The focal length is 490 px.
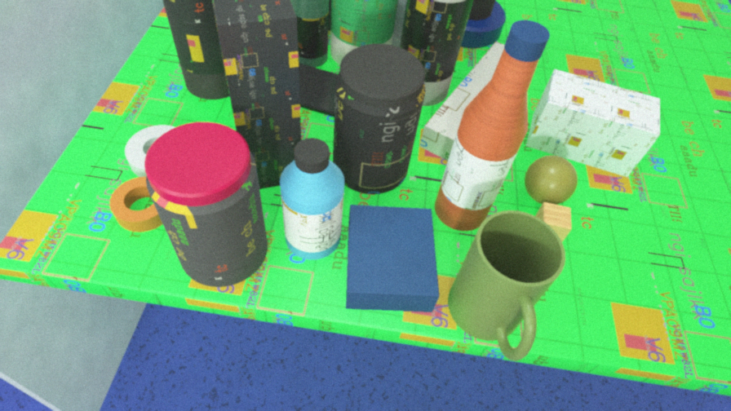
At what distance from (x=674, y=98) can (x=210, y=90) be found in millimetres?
649

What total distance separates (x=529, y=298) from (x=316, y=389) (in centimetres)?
88.6

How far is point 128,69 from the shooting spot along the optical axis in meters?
0.660

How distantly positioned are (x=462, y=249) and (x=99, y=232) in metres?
0.378

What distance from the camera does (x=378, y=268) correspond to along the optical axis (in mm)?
466

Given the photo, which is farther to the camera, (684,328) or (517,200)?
(517,200)

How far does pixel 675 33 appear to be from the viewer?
2.681 ft

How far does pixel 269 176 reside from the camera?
1.785ft

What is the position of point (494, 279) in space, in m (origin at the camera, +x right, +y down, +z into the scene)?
(0.102, 0.058, 0.391)

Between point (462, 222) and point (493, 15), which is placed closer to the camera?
point (462, 222)

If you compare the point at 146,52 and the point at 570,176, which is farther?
the point at 146,52

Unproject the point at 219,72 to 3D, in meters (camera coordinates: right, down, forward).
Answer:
(-0.180, -0.163, 0.608)

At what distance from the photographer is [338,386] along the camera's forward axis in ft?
3.851

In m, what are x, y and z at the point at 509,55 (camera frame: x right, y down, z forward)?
(0.112, -0.117, 0.386)

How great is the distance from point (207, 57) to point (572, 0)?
2.078ft

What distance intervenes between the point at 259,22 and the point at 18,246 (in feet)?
1.100

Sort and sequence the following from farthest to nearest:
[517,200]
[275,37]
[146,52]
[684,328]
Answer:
[146,52]
[517,200]
[684,328]
[275,37]

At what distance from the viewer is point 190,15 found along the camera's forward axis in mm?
541

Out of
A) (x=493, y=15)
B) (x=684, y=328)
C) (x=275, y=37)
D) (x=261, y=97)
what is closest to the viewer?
(x=275, y=37)

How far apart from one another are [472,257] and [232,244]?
8.06 inches

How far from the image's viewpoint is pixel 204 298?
47.4 centimetres

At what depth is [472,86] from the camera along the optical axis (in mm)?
637

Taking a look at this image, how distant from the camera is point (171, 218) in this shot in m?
0.390
